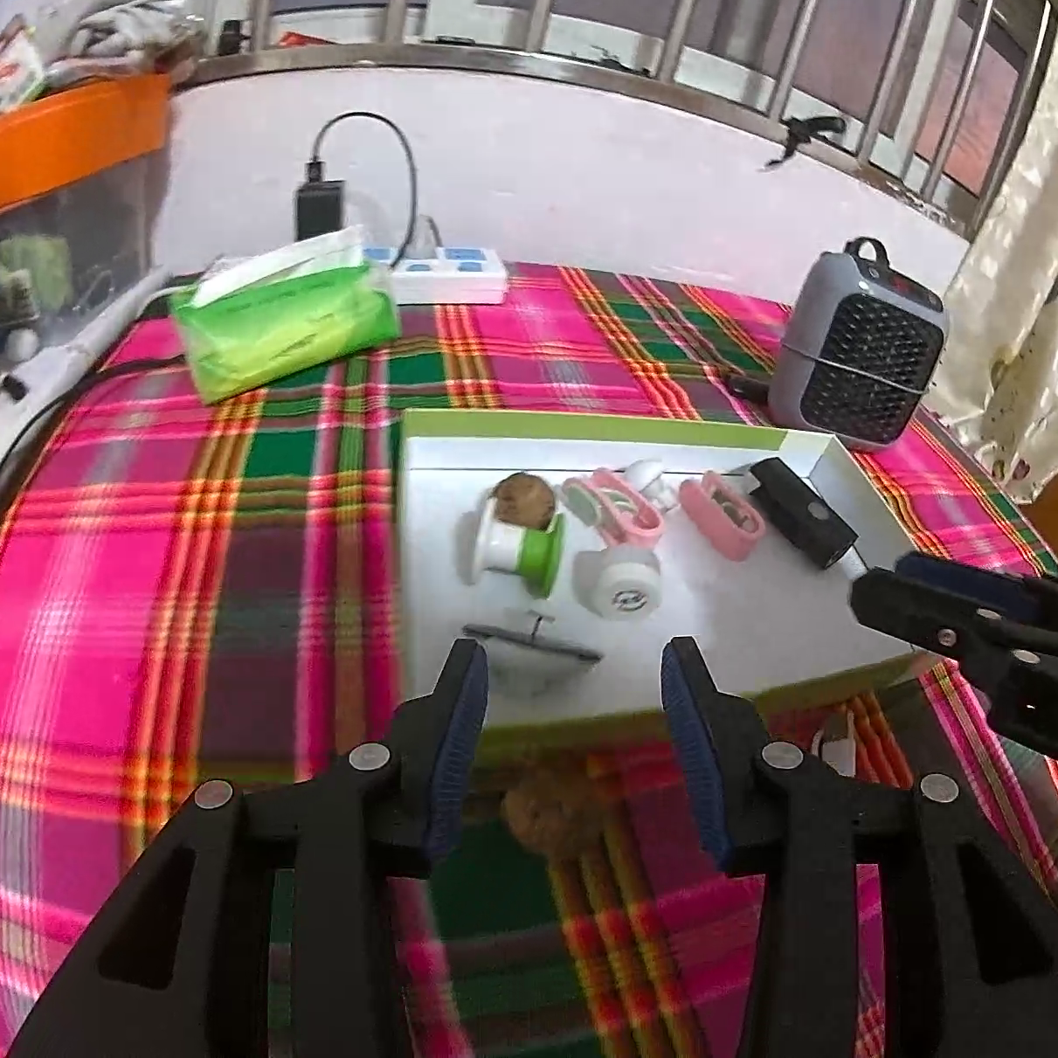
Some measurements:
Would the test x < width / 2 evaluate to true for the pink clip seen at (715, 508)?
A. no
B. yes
A.
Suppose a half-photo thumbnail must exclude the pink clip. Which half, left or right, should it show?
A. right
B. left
B.
